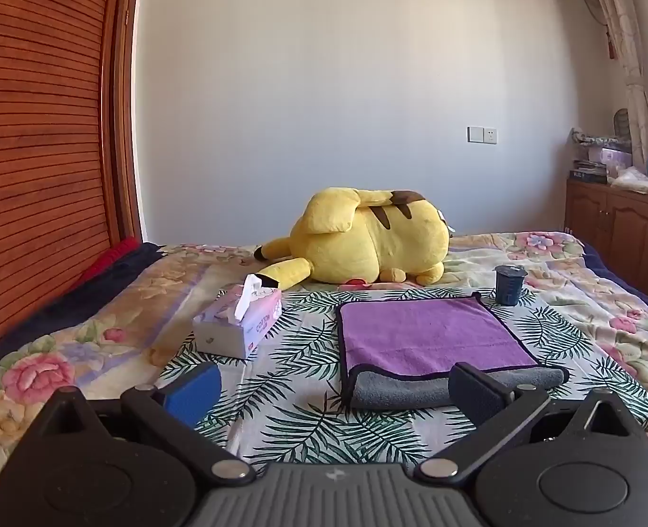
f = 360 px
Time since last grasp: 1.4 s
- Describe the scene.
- A robot's gripper faces a bed covered with floral bedding and a leaf-print cloth. On it are a yellow plush toy lying face down, a tissue box, a purple and grey folded cloth and a small dark cup. Behind the bed is a plain pale wall, with slatted wooden doors on the left and a wooden cabinet on the right.
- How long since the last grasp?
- The last grasp was 1.4 s ago.
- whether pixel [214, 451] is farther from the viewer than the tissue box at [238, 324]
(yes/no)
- no
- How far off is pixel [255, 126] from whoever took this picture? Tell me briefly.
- About 1.71 meters.
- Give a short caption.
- A robot gripper reaches over a bed with a plush toy, tissues and a folded cloth.
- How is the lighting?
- Soft, fairly bright indoor light
